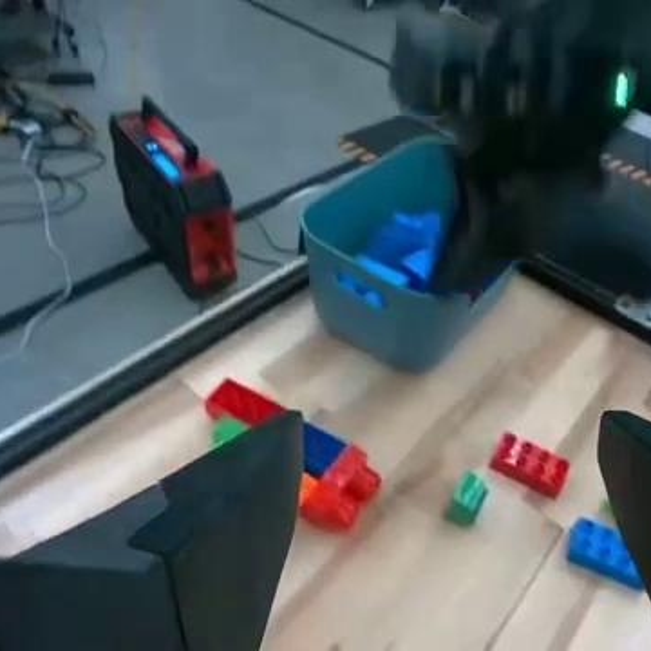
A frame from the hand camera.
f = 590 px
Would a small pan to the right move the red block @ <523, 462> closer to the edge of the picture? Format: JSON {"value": "no"}
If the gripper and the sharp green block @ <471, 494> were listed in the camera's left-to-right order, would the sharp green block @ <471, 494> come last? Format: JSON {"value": "yes"}
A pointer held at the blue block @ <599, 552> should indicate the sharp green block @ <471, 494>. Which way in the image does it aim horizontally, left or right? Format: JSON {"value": "left"}
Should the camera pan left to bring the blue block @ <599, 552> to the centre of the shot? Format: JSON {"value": "no"}
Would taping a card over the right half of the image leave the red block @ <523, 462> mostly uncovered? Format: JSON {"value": "no"}
